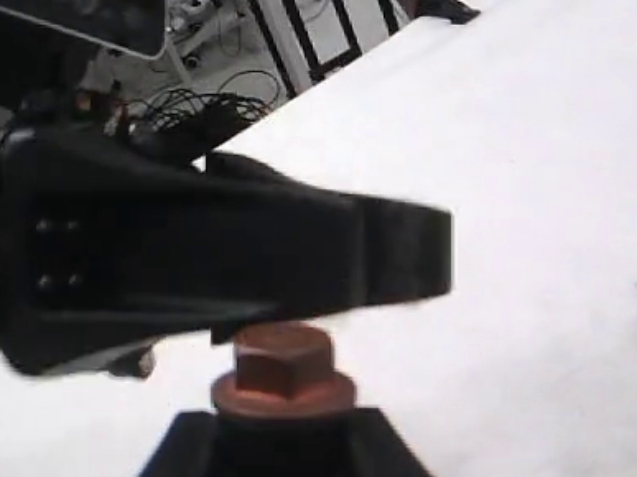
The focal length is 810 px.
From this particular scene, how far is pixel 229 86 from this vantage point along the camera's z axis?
9.090 ft

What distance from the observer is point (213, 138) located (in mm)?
2078

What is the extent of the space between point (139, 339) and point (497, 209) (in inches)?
14.47

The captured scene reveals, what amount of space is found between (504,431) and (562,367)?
4.4 cm

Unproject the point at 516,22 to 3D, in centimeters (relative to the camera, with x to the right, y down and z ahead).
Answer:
(16.5, -18.1, 69.3)

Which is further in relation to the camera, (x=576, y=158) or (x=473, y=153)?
(x=473, y=153)

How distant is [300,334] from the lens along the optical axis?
0.11 meters

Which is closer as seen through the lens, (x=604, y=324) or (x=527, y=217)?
(x=604, y=324)

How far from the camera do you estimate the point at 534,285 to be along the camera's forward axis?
43.6 centimetres

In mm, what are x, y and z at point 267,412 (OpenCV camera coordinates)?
(-7, 22, 104)

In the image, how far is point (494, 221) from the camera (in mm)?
491

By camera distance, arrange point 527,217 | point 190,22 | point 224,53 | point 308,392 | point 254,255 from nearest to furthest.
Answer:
point 308,392, point 254,255, point 527,217, point 224,53, point 190,22

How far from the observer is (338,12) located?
2.61 meters

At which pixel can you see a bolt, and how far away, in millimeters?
[275, 364], 106 millimeters

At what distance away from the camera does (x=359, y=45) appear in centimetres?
264.9

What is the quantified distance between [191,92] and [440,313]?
2.44 metres

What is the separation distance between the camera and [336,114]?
0.68 m

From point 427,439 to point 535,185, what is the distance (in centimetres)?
19.6
